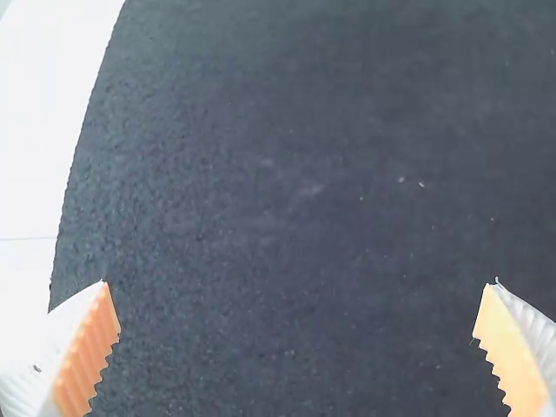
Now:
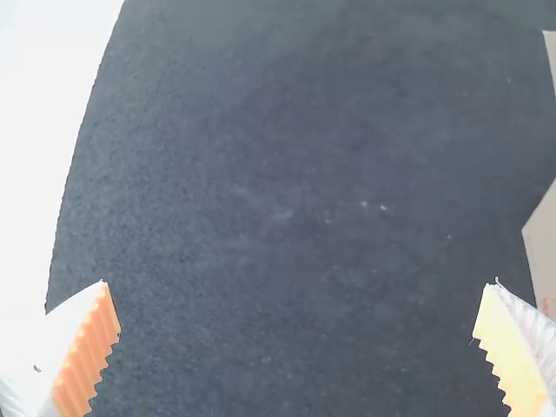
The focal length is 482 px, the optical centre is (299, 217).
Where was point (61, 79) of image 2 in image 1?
[72, 42]
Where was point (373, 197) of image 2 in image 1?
[409, 173]
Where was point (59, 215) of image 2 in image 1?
[67, 187]
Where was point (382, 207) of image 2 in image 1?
[420, 183]
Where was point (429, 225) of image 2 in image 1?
[470, 206]
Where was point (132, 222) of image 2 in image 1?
[145, 196]
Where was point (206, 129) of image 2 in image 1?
[227, 94]
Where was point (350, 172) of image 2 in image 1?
[385, 144]
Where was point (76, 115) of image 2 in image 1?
[88, 79]
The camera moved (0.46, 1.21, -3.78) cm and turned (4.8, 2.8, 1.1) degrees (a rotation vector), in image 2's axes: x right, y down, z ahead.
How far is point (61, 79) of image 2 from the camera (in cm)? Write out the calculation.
Match in image 1: (72, 42)
Lens distortion: too large to triangulate
Estimated depth ≈ 52.4 cm
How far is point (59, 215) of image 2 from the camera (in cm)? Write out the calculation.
Match in image 1: (67, 187)
Lens distortion: too large to triangulate
Estimated depth ≈ 41.3 cm
